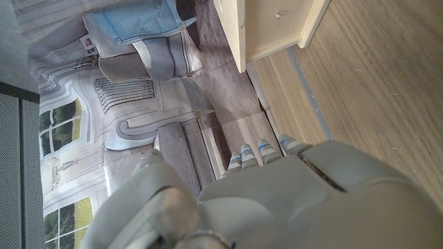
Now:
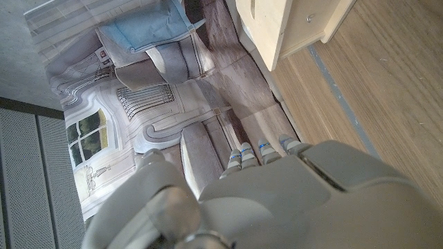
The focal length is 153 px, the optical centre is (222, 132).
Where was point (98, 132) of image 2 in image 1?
[71, 122]
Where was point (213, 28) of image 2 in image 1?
[204, 28]
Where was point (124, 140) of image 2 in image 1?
[97, 134]
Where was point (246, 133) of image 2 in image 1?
[225, 139]
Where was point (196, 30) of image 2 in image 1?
[186, 28]
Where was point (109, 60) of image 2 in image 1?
[94, 49]
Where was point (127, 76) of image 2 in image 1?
[110, 67]
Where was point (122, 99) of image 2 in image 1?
[99, 90]
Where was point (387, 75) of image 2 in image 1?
[361, 87]
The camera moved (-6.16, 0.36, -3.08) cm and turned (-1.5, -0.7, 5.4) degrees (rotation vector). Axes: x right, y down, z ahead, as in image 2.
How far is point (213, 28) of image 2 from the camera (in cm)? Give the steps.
In image 1: (204, 28)
Lens distortion: small, but non-square pixels can throw off triangulation
Depth by eye ≈ 61.7 cm
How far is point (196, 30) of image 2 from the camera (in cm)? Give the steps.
In image 1: (186, 28)
Lens distortion: small, but non-square pixels can throw off triangulation
Depth by eye ≈ 61.8 cm
